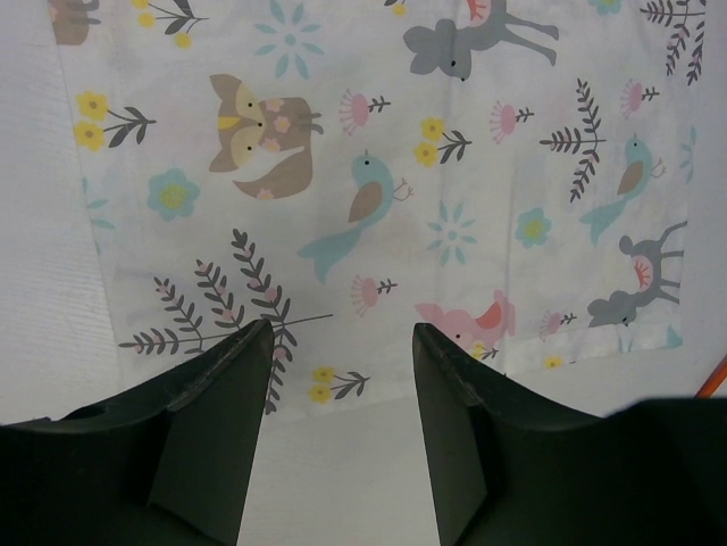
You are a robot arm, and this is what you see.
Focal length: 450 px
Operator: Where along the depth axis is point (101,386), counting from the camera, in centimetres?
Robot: ~24.4 cm
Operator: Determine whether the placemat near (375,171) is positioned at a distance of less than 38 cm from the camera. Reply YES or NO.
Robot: YES
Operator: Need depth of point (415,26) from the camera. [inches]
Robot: ~9.8 in
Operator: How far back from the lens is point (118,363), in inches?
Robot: ~9.6 in
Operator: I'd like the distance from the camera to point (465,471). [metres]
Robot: ~0.083 m
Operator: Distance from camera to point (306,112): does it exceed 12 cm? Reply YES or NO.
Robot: YES
